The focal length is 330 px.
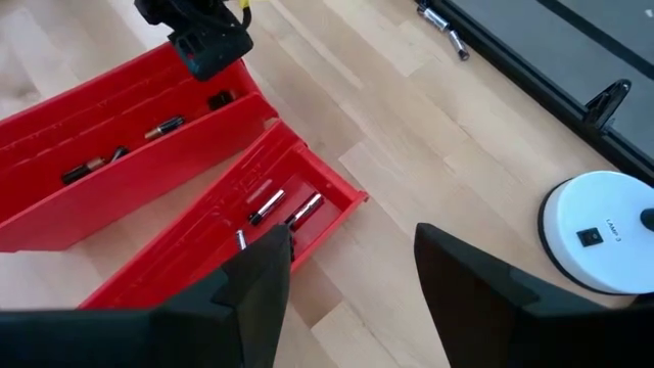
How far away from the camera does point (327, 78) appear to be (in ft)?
1.413

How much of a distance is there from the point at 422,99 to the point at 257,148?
9.09 inches

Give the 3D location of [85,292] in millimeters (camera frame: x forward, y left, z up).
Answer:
(350, 255, -118)

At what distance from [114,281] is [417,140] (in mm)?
336

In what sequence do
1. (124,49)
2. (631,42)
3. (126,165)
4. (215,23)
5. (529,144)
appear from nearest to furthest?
(215,23)
(126,165)
(529,144)
(124,49)
(631,42)

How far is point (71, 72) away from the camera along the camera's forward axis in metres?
0.440

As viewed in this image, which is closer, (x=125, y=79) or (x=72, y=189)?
(x=72, y=189)

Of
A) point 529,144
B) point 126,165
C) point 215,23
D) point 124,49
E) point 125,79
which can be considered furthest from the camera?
point 124,49

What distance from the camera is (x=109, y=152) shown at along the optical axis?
378 millimetres

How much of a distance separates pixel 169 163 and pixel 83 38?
0.954ft

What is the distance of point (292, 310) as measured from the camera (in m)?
0.341

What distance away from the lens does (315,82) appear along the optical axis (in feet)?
1.408

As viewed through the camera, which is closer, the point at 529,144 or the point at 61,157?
the point at 61,157

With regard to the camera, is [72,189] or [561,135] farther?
[561,135]

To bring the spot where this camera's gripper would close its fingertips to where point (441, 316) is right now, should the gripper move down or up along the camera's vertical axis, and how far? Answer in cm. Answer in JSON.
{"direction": "down", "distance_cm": 1.7}

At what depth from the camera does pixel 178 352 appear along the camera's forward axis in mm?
36

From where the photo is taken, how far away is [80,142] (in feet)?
1.133

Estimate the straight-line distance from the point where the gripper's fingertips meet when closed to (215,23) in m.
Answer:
0.226

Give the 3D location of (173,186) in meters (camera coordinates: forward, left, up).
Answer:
(0.377, 0.173, -0.005)

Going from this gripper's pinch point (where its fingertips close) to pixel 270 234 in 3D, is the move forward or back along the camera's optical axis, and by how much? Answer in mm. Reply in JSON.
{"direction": "back", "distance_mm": 18}

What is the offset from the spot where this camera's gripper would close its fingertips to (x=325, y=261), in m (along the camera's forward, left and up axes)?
(0.247, 0.011, -0.067)

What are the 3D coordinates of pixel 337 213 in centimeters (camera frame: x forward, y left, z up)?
(37.0, -1.4, -3.5)

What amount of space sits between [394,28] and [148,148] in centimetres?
35.3

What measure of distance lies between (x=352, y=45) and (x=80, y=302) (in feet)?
1.443

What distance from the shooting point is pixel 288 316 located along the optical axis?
33.9 cm

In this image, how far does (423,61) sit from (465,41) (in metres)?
0.067

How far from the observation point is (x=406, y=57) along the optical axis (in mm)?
439
